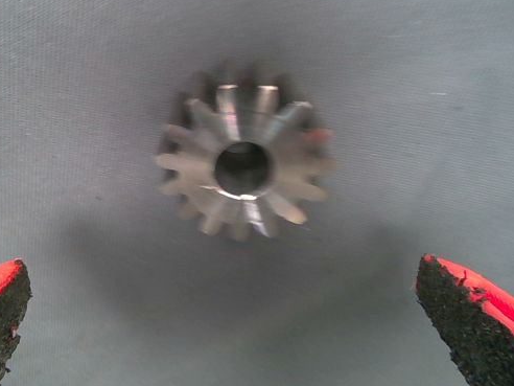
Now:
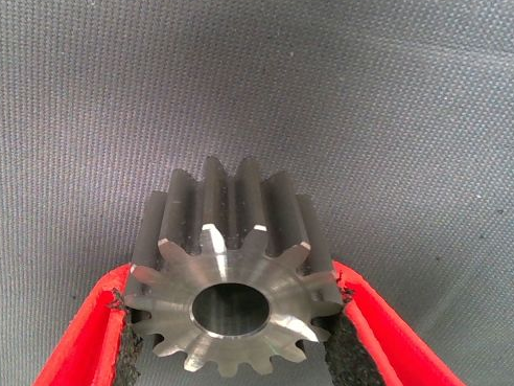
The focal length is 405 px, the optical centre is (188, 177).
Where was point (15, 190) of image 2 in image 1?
[57, 92]
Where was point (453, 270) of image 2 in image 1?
[421, 164]
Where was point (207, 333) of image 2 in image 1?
[221, 190]
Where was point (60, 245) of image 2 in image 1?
[91, 145]
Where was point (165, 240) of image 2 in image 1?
[191, 99]
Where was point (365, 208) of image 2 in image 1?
[348, 105]
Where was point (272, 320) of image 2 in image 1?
[274, 177]
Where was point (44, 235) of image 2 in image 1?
[78, 135]
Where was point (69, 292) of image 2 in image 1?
[96, 192]
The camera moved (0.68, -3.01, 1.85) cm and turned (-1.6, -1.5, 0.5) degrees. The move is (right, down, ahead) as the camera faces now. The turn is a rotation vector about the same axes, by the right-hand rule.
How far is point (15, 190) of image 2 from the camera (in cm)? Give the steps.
Match in image 1: (57, 92)
Lens distortion: small
With the camera's turn undone = (57, 92) rotated by (1.6, 1.5, -0.5) degrees = (67, 82)
Shift in y = 82 - 190 = -108 px
Pixels from centre = 82 - 177 = -95 px
Depth = (focal length × move down - pixels from centre × move ahead) / shift = (405 × (-3.01) - (-95) × 1.85) / (-108) = (-1219.05 - (-175.75)) / (-108) = -1043.3 / (-108) = 9.7 cm
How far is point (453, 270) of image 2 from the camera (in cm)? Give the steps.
Match in image 1: (421, 164)
Lens distortion: small
With the camera's turn undone = (421, 164) rotated by (1.6, 1.5, -0.5) degrees = (435, 150)
Shift in y = 150 - 270 = -120 px
Pixels from centre = 150 - 177 = -27 px
Depth = (focal length × move down - pixels from centre × move ahead) / shift = (405 × (-3.01) - (-27) × 1.85) / (-120) = (-1219.05 - (-49.95)) / (-120) = -1169.1 / (-120) = 9.7 cm
